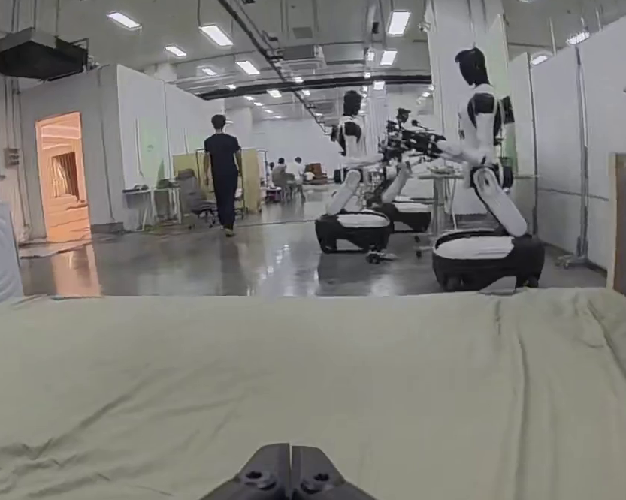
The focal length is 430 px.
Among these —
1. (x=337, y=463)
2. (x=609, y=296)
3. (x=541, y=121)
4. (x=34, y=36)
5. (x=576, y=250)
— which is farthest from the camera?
(x=34, y=36)

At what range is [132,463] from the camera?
44.7cm

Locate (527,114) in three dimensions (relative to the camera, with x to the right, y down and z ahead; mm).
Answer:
(2252, -1433, 4020)

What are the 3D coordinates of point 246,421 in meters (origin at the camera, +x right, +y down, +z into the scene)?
(-0.090, 0.236, 0.553)

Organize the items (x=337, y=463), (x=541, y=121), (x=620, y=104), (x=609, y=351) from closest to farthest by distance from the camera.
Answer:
(x=337, y=463)
(x=609, y=351)
(x=620, y=104)
(x=541, y=121)

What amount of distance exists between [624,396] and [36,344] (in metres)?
1.157

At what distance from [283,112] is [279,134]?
517 millimetres

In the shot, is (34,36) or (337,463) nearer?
(337,463)

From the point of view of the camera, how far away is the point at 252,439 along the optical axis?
0.510 metres

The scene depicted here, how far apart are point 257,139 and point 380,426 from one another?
807.6 centimetres

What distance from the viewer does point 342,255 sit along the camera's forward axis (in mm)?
4250

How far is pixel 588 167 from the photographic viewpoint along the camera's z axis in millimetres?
2906

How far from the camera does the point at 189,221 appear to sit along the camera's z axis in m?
7.563

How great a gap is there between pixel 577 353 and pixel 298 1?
9279 mm

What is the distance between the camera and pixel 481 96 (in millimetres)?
2326

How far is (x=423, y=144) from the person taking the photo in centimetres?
243.2

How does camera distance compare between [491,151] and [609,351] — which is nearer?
[609,351]

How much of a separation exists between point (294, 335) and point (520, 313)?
1.712 ft

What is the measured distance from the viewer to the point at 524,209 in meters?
4.305

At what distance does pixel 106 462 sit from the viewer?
1.458 feet

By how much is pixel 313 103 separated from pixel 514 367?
322.82 inches

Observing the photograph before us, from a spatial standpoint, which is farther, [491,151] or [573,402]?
[491,151]

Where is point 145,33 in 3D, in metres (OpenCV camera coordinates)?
(-3.556, -4.763, 8.087)
